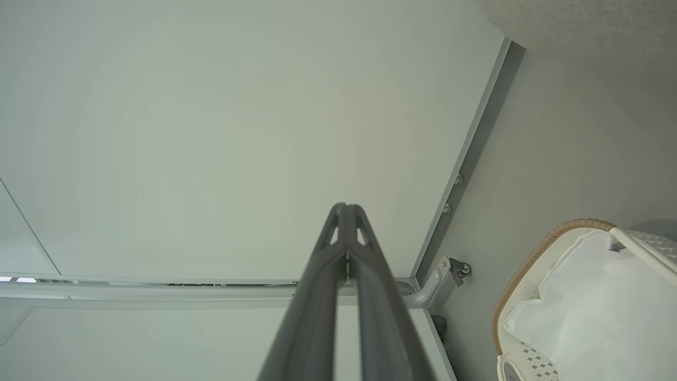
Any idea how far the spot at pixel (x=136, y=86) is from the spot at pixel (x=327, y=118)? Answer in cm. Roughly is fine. approximately 40 centimeters
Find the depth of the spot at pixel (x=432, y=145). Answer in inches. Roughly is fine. approximately 26 inches
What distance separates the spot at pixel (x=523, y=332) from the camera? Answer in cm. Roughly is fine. approximately 43 centimeters
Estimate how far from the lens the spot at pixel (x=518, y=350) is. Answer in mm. approximately 425 millimeters
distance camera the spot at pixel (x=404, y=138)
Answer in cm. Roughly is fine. approximately 65 centimeters
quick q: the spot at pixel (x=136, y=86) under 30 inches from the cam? yes
